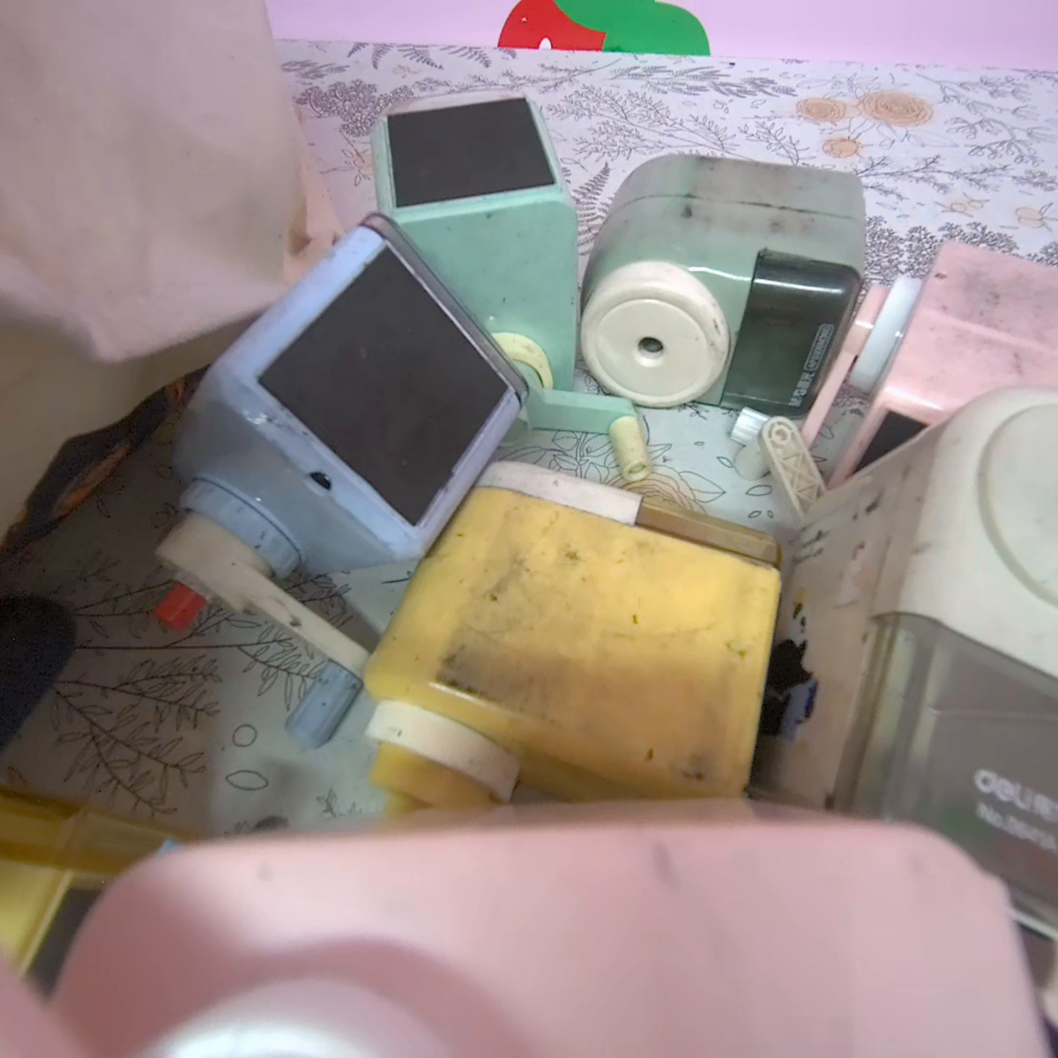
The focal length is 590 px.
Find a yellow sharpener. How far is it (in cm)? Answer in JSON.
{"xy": [570, 659], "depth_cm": 12.2}
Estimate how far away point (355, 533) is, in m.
0.137
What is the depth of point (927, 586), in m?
0.100
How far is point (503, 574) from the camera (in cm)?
13.3
